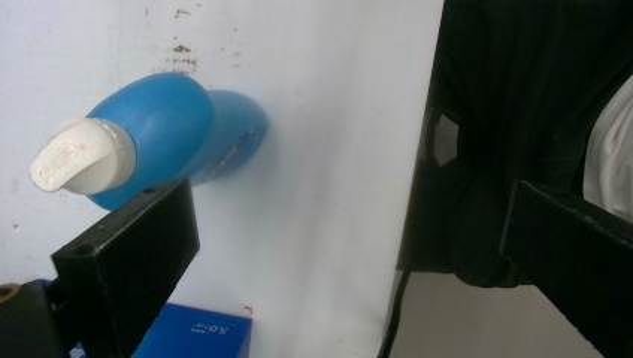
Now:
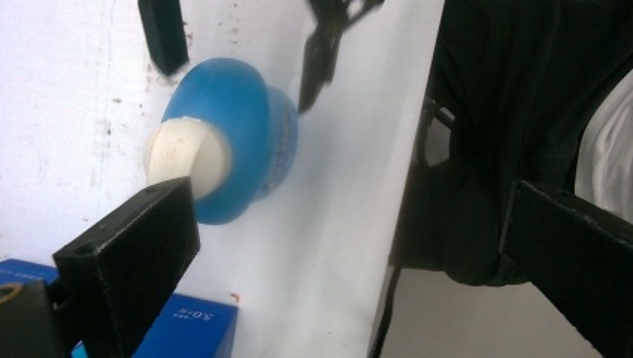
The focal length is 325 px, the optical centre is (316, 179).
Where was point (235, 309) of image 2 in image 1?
[249, 321]
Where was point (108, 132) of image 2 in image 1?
hidden
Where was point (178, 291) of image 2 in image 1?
[191, 303]
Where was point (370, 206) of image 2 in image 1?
[376, 218]
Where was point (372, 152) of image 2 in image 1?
[375, 166]
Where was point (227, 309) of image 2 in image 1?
[242, 321]
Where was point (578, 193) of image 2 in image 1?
[587, 195]
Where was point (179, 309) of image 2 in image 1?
[196, 324]
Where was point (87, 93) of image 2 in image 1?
hidden
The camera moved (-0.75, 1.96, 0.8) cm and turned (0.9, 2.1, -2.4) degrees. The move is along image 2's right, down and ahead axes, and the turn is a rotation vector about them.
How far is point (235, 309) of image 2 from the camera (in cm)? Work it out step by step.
Match in image 1: (249, 321)
Lens distortion: small
Corrected for the turn = (249, 321) rotated by (-0.9, -2.1, 2.4) degrees = (230, 325)
Shift in y = 325 - 309 = 16 px
Pixels from centre = 325 - 179 = 146 px
Depth = (focal length * move down - pixels from centre * move ahead) / shift = (325 * 1.96 - 146 * 0.8) / 16 = (637 - 116.8) / 16 = 520.2 / 16 = 32.5 cm
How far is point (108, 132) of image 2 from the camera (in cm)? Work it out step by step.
Match in image 1: hidden, so can't triangulate
Depth by eye ≈ 31.6 cm
